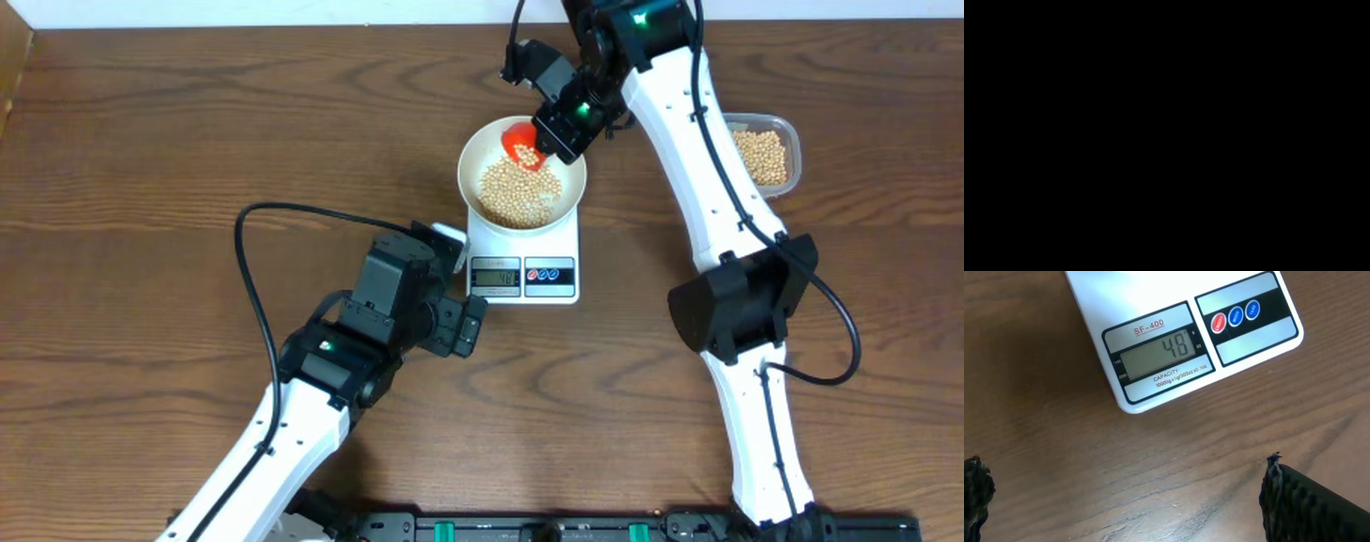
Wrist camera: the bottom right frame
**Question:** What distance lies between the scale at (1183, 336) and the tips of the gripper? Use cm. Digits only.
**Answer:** 14.3

